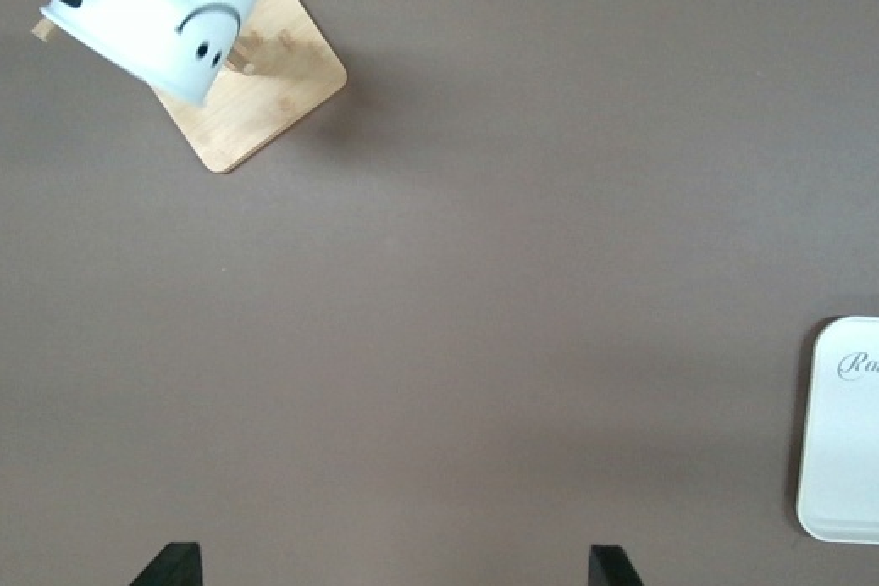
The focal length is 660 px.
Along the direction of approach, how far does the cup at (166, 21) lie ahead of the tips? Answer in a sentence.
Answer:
The fingertips would come level with the cup at (166, 21) after a forward move of 17.3 centimetres.
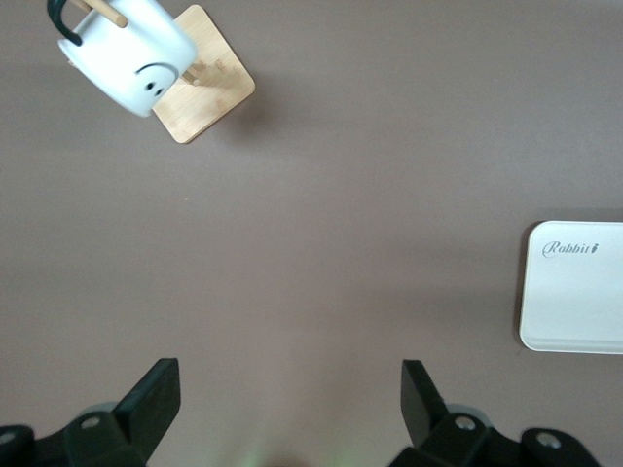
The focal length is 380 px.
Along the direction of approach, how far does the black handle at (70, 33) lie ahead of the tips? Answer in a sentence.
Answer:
The fingertips would come level with the black handle at (70, 33) after a forward move of 16.1 centimetres.
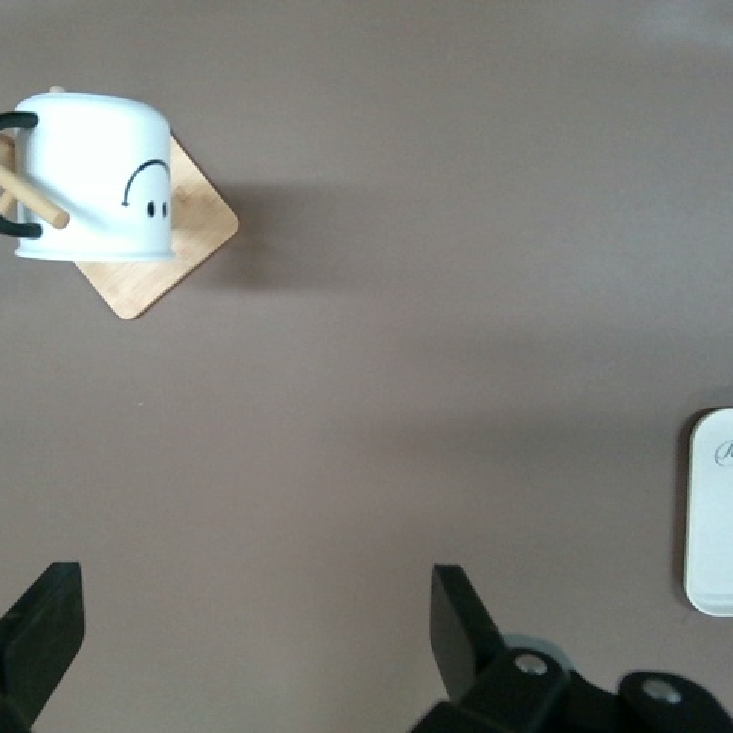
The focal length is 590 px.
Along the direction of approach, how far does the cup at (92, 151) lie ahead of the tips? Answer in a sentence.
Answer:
The fingertips would come level with the cup at (92, 151) after a forward move of 15.9 centimetres.
